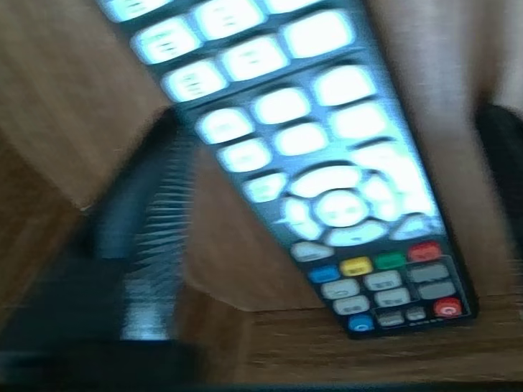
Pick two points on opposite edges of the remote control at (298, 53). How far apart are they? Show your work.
Real span: about 4.4 cm
Opposite edges: (195, 131), (362, 6)
Span in the image = sqrt((362 - 195)^2 + (131 - 6)^2) = 209 px
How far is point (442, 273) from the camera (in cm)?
12.6
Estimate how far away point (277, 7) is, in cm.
8.3
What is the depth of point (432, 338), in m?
0.17
